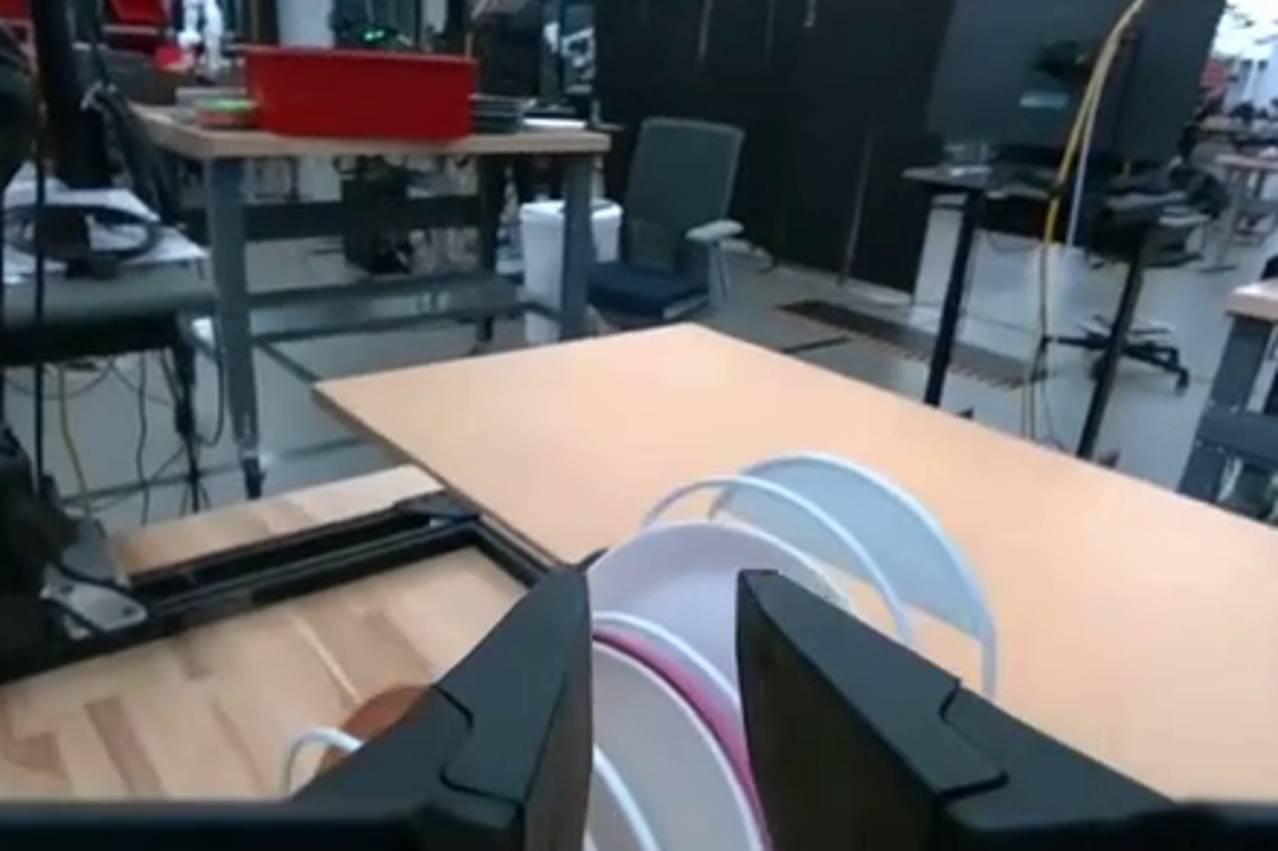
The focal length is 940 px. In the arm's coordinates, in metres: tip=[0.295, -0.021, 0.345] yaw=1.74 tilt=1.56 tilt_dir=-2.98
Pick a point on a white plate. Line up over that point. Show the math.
White plate: pixel (663, 750)
Spot straight below the gripper: below the picture
Gap right in the picture: about 0.026 m
Gap up in the picture: about 0.214 m
Picture right, in the arm's axes = (cos(yaw), sin(yaw)) = (cos(1.74), sin(1.74)) = (-0.168, 0.986)
Picture up, in the arm's axes = (-sin(yaw), cos(yaw)) = (-0.986, -0.168)
Move = gap right * picture right + gap up * picture up = 0.026 * (-0.168, 0.986) + 0.214 * (-0.986, -0.168) = (-0.215, -0.010) m
Target = tip + move = (0.295, -0.021) + (-0.215, -0.010) = (0.080, -0.031) m
Distance to move = sqrt((-0.215)^2 + (-0.010)^2) = 0.215 m
Already lined up (within 0.02 m)? 0.215 >= 0.02, so no
